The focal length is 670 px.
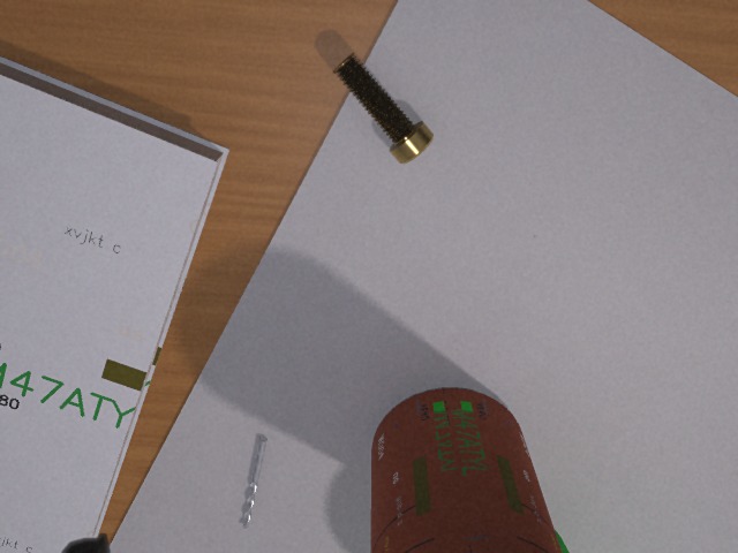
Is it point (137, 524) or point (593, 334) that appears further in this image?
point (137, 524)

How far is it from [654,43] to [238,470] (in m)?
0.240

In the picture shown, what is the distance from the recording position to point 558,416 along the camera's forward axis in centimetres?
28.9

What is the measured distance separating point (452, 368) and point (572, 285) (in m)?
0.059

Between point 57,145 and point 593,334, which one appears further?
point 593,334

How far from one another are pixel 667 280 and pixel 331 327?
0.439ft

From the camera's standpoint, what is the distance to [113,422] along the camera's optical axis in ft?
0.884

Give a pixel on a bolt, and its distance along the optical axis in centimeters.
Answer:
(385, 112), 22.8 centimeters

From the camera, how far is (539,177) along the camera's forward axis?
248 millimetres

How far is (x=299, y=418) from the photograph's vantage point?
0.291 metres

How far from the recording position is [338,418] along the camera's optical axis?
0.290 m

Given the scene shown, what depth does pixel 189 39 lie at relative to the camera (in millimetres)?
231

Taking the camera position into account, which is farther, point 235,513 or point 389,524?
point 235,513

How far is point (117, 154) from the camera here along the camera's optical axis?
227 millimetres

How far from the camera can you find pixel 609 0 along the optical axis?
8.87 inches

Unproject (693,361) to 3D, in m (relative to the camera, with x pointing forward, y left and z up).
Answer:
(0.278, -0.134, -0.035)

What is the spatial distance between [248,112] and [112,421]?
13.4 cm

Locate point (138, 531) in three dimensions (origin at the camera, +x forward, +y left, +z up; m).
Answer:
(0.316, 0.108, -0.120)
